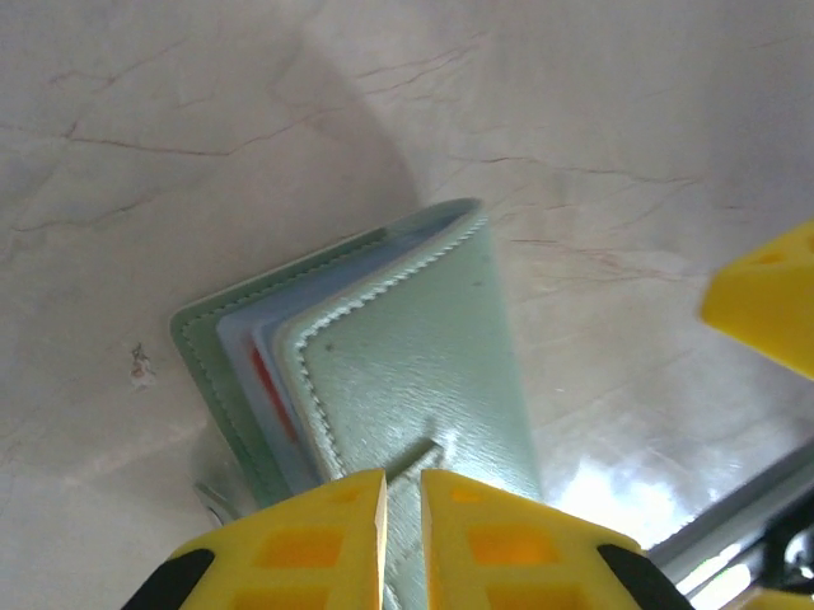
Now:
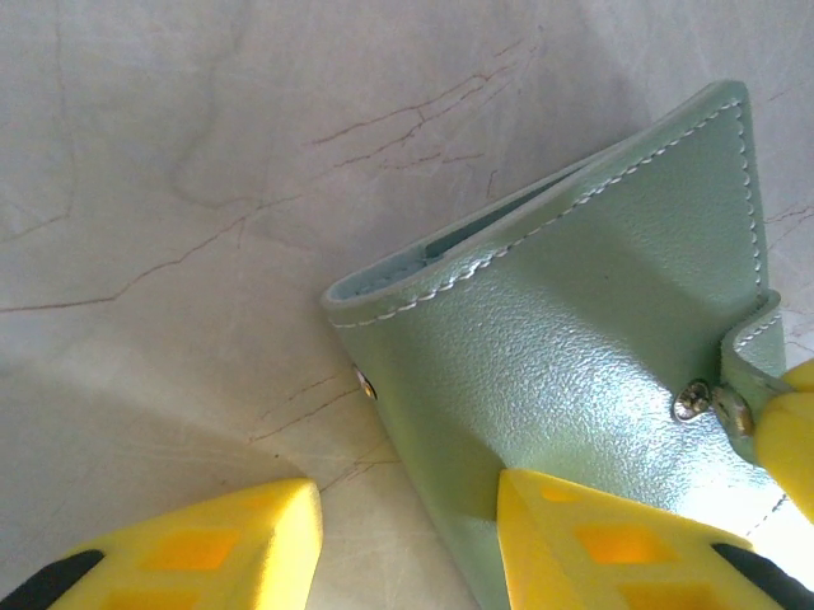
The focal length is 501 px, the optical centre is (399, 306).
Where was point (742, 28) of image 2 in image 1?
[634, 41]
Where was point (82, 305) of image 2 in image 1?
[209, 155]
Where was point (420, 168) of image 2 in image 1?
[418, 102]
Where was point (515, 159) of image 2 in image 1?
[480, 106]
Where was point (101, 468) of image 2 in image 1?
[203, 267]
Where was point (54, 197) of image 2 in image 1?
[204, 85]
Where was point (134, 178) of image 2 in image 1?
[250, 81]
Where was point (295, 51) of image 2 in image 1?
[349, 19]
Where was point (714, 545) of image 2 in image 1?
on the gripper
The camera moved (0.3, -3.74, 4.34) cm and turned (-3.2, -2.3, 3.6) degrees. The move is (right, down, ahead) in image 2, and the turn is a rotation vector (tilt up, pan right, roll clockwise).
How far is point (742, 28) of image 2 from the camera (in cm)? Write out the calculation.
Same point in image 1: (634, 41)
Lens distortion: small
Corrected for the turn = (634, 41) rotated by (3.2, 2.3, -3.6) degrees = (648, -18)
Shift in x = 648 - 742 = -94 px
Pixels from centre = 648 - 399 = 249 px
Depth = (focal length * move right - pixels from centre * move ahead) / shift = (501 * 0.3 - 249 * 4.34) / (-94) = (150.3 - 1080.66) / (-94) = -930.36 / (-94) = 9.9 cm
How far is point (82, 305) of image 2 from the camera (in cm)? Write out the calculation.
Same point in image 1: (209, 155)
Lens distortion: small
Corrected for the turn = (209, 155) rotated by (3.2, 2.3, -3.6) degrees = (219, 138)
Shift in y = 138 - 305 = -167 px
Pixels from centre = 138 - 306 = -168 px
Depth = (focal length * move down - pixels from centre * move ahead) / shift = (501 * (-3.74) - (-168) * 4.34) / (-167) = (-1873.74 - (-729.12)) / (-167) = -1144.62 / (-167) = 6.9 cm
